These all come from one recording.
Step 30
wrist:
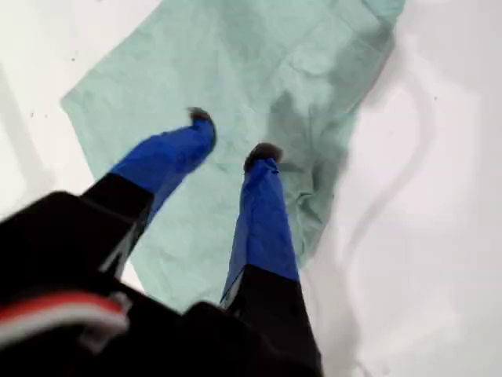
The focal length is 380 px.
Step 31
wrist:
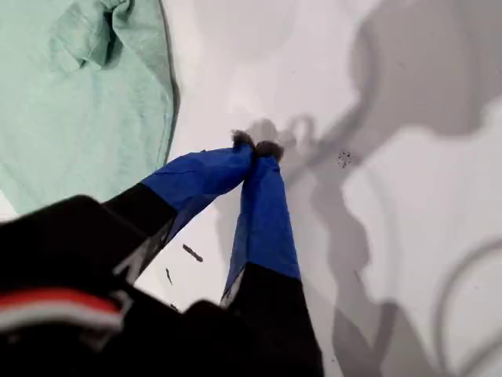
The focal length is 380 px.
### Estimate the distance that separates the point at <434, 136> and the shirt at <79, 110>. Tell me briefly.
About 23.4 centimeters apart.

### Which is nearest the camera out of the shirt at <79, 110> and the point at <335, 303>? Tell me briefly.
The point at <335, 303>, it seems.

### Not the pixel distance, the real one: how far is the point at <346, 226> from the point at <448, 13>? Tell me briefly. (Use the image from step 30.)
Somewhere around 17.5 centimeters.

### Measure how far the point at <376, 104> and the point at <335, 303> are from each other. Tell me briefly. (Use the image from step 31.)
Estimated: 9.3 centimeters.

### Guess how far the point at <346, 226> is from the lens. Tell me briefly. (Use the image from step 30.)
Maybe 32.7 centimeters.

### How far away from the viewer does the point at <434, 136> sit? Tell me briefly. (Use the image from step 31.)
About 15.0 centimeters.

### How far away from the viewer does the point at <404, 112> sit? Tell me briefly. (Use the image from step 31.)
Somewhere near 15.6 centimeters.

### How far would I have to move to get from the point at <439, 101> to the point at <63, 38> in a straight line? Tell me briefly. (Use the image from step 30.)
Close to 36.8 centimeters.

